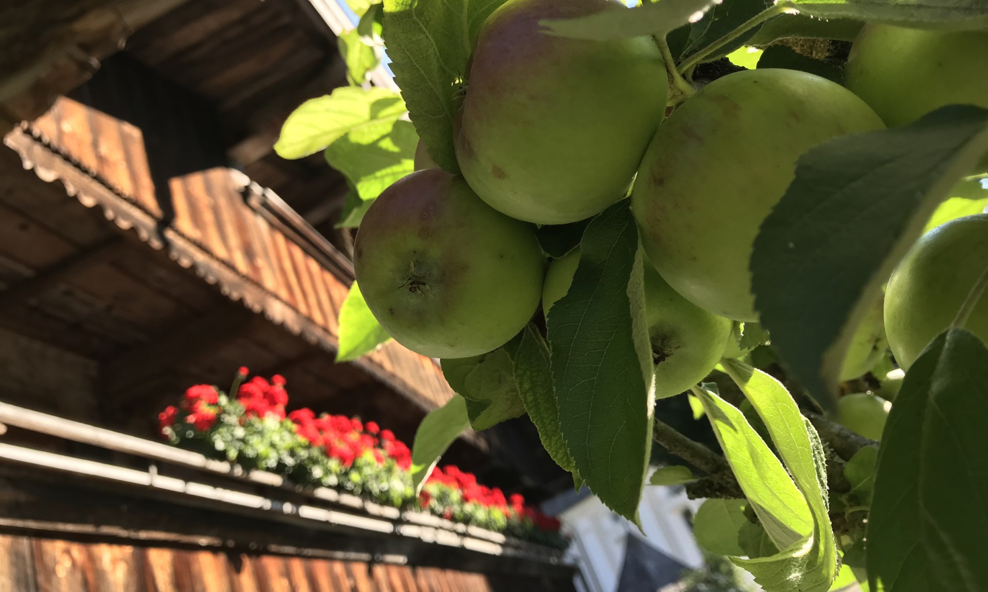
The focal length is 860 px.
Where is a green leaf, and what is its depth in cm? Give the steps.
Location: (605, 363)
Opposite edges: (603, 214), (615, 511)
Apparent size = √((615 - 603)² + (511 - 214)²) = 297 px
True size ≈ 8.6 cm
Depth = focal length × true size / apparent size = 860 × 8.6 / 297 = 24.9 cm
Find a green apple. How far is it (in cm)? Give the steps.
Location: (732, 175)
Opposite edges: (663, 276), (803, 72)
Apparent size = √((803 - 663)² + (276 - 72)²) = 247 px
True size ≈ 6.9 cm
Depth = focal length × true size / apparent size = 860 × 6.9 / 247 = 24.0 cm
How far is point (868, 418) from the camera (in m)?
0.375
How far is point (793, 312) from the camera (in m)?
0.212
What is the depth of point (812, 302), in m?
0.211
